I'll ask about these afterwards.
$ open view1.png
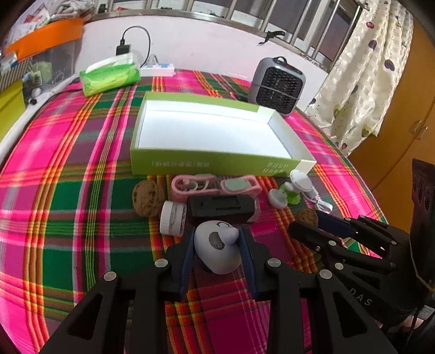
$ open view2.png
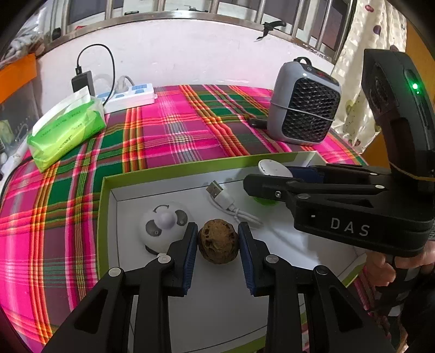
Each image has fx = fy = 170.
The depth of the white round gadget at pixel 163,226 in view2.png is 11.6 centimetres.
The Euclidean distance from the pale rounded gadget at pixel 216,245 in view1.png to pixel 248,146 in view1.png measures 18.3 centimetres.
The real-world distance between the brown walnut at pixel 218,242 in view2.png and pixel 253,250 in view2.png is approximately 2.6 centimetres.
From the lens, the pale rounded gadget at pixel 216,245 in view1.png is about 10.3 centimetres away.
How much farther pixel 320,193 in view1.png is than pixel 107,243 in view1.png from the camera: 12.2 centimetres.
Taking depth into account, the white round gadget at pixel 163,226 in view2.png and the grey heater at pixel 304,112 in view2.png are 23.1 centimetres apart.
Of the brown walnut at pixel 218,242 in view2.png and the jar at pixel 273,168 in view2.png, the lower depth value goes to the brown walnut.
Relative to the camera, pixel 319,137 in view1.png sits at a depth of 39.7 centimetres.
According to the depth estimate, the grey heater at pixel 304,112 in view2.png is 20.2 centimetres from the camera.
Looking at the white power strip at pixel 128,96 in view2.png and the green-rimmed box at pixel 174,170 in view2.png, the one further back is the white power strip.
